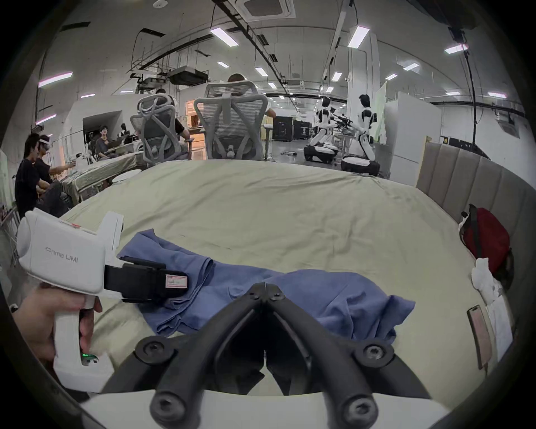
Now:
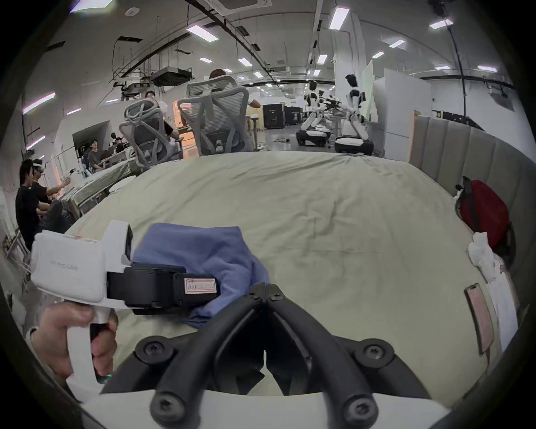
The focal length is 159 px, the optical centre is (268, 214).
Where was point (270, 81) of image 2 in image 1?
[283, 93]
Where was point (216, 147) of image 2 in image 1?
[227, 152]
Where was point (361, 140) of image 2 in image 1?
[368, 160]
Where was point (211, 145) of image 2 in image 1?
[222, 149]
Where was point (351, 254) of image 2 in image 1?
[368, 274]
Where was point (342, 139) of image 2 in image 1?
[349, 158]
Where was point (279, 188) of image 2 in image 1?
[294, 201]
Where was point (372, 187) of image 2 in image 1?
[384, 209]
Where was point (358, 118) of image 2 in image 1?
[367, 139]
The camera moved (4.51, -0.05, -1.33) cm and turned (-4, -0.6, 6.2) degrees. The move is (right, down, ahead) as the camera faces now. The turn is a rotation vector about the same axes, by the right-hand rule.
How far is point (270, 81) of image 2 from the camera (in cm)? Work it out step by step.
Same point in image 1: (283, 93)
Lens distortion: too large to triangulate
Estimated depth ≈ 592.5 cm
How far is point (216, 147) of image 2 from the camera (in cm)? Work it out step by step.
Same point in image 1: (227, 152)
Lens distortion: too large to triangulate
Estimated depth ≈ 111.1 cm
